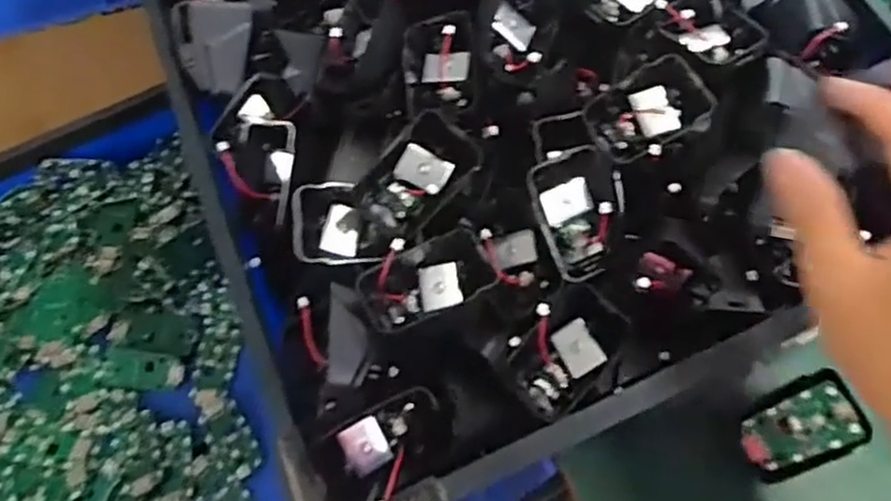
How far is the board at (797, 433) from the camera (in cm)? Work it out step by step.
Edges: (746, 460), (856, 400)
Physical size: about 7.0 cm
Size in the image = sqrt((856 - 746)^2 + (460 - 400)^2) = 125 px
Focal length: about 730 px
Distance from the camera = focal length * physical size / size in the image = 730 * 7.0 / 125 = 40.9 cm
